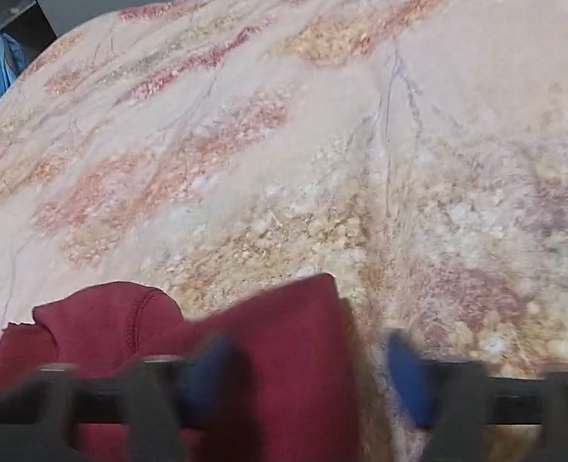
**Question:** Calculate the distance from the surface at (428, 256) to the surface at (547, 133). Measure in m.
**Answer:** 0.092 m.

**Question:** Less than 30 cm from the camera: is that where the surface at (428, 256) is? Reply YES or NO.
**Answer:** YES.

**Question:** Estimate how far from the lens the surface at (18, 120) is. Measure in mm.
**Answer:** 1012 mm.

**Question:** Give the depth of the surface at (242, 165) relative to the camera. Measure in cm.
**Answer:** 31.3 cm.

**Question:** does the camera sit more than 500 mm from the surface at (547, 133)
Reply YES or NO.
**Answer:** NO.

